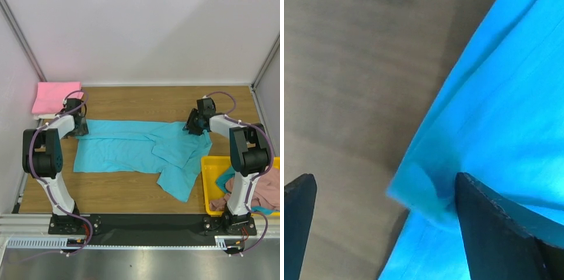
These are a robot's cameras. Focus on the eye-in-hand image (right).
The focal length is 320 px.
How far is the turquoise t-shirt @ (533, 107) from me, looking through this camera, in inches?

Its depth is about 5.8 inches.

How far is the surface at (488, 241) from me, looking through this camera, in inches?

Its depth is about 4.2 inches.

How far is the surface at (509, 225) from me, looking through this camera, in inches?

Its depth is about 3.5 inches.

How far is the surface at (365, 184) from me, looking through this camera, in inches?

Its depth is about 6.7 inches.

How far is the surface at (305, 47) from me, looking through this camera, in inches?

Its depth is about 5.9 inches.

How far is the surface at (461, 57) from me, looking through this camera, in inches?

Its depth is about 5.7 inches.

